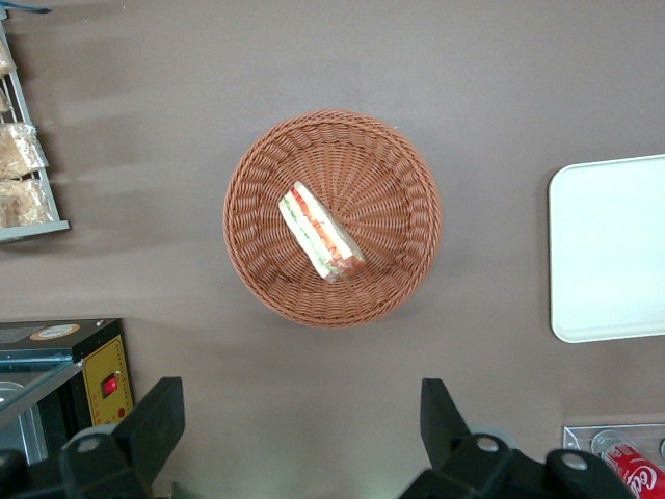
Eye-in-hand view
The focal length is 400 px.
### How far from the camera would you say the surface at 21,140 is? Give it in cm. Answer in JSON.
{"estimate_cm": 56.7}

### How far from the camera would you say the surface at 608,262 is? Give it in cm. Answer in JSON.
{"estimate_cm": 58.8}

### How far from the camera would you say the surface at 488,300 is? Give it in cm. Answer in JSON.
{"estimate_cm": 60.8}

